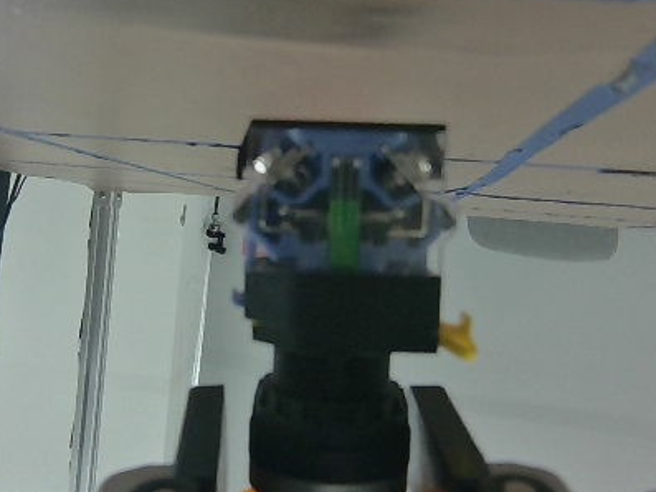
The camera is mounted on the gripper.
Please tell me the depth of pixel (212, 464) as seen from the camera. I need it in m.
0.113m from the camera.
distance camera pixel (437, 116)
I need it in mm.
Maybe 225mm.
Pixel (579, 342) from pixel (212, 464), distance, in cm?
Looks like 208.5cm.
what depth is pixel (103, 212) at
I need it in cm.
Estimated at 105.7cm.
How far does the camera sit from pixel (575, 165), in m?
The depth is 0.336m.
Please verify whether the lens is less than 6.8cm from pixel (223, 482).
No.
